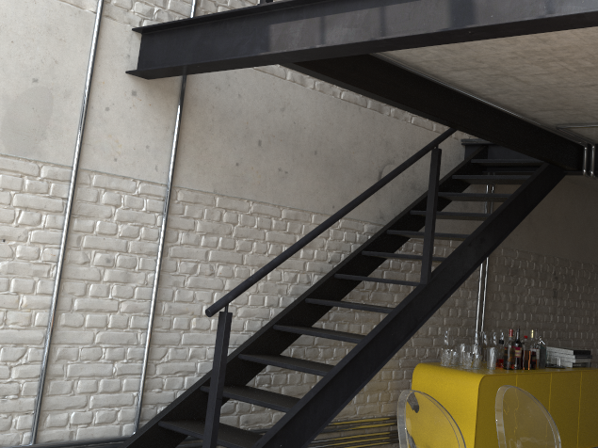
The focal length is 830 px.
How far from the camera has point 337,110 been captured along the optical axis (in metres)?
5.55

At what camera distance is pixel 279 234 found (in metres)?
5.20

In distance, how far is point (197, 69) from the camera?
4045 millimetres

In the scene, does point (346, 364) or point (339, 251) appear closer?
point (346, 364)

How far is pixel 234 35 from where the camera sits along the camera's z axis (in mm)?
3868

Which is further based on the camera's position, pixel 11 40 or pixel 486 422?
pixel 486 422

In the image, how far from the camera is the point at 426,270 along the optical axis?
15.6ft

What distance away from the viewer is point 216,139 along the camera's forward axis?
4792 millimetres

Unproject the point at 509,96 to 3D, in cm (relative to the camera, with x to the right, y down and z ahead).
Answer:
(124, -75, 479)

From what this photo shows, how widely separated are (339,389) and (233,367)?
698 mm

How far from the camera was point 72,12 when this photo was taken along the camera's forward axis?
4.09 metres

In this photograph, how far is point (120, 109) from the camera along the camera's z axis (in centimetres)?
432

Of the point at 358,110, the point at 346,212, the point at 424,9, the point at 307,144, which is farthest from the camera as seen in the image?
the point at 358,110

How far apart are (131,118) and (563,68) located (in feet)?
7.32

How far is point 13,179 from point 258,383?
199 centimetres

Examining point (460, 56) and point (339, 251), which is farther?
point (339, 251)

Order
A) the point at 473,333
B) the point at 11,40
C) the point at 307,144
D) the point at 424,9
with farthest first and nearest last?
the point at 473,333 > the point at 307,144 > the point at 11,40 > the point at 424,9

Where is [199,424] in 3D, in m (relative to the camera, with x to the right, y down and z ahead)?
(-0.50, 1.00, 4.35)

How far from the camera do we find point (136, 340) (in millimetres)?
4472

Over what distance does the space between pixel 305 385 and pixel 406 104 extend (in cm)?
204

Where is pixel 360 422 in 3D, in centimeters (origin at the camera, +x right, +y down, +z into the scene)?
(42, 134, 581)

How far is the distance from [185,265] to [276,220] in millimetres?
747

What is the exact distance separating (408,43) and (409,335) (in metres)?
2.00
